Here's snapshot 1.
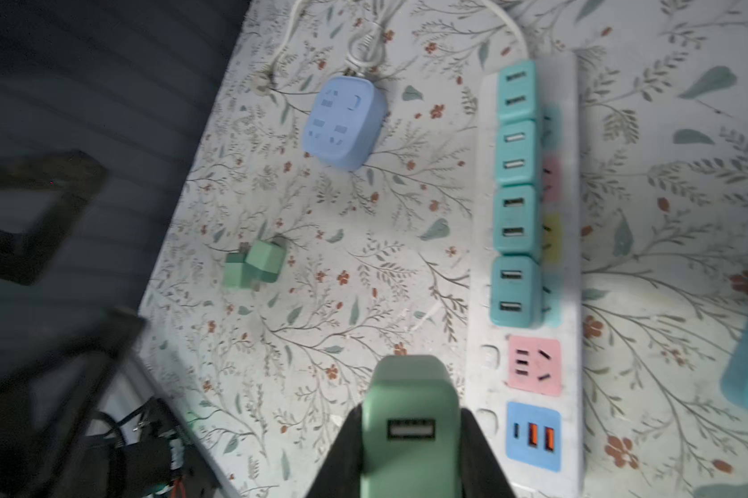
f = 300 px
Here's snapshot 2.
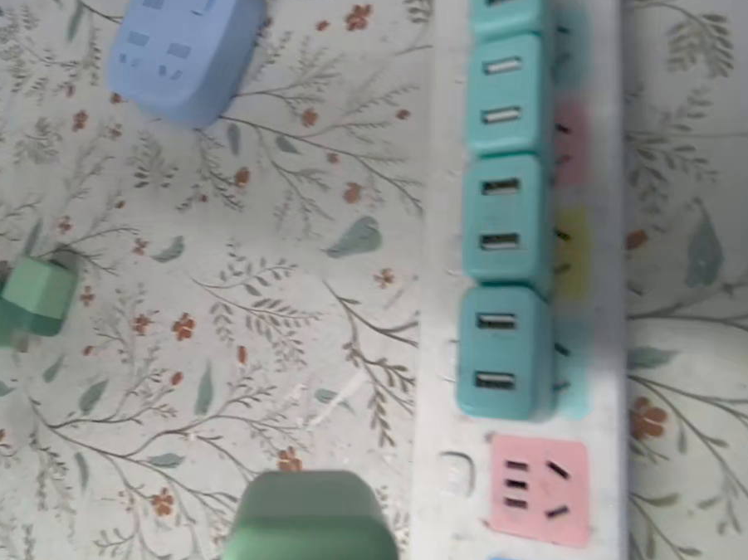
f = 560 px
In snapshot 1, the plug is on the right.
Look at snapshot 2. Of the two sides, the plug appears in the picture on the right.
